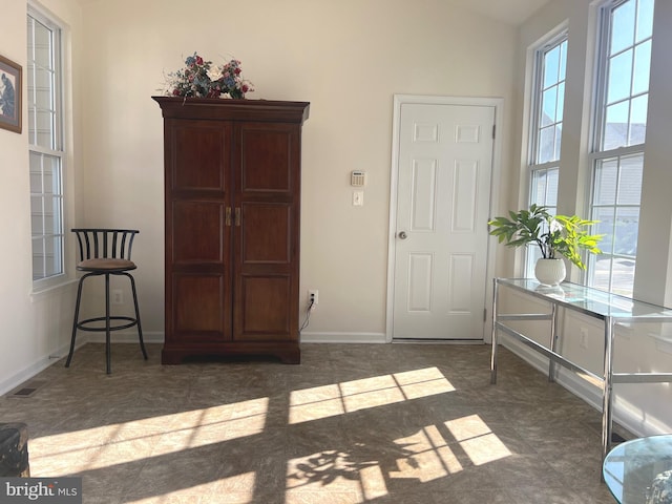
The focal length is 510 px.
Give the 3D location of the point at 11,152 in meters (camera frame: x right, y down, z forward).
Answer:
(-2.01, -0.61, 3.15)

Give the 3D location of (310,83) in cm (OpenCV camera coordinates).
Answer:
(-22, -143, 432)

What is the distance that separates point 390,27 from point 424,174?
1.28 metres

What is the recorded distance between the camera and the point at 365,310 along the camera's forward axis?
4.53 m

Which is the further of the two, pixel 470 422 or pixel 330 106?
pixel 330 106

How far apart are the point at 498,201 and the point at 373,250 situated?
1191 mm

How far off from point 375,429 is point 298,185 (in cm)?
185

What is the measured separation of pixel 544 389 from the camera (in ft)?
11.2

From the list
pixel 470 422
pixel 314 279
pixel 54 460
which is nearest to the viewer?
pixel 54 460

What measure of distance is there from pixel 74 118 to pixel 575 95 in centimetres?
377

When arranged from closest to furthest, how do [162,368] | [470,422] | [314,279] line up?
1. [470,422]
2. [162,368]
3. [314,279]

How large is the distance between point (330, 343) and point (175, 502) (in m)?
2.52

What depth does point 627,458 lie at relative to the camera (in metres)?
1.49

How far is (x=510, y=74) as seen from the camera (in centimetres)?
444

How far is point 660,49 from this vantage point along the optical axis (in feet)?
8.80

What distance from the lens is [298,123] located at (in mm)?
3742

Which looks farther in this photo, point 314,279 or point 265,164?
point 314,279

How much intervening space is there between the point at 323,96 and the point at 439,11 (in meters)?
1.23

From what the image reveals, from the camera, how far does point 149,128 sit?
4.26m

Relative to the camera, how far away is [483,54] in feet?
14.5

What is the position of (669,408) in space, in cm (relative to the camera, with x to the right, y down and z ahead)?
(167, 79, 254)

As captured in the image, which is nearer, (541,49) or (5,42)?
(5,42)

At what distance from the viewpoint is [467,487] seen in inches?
86.0
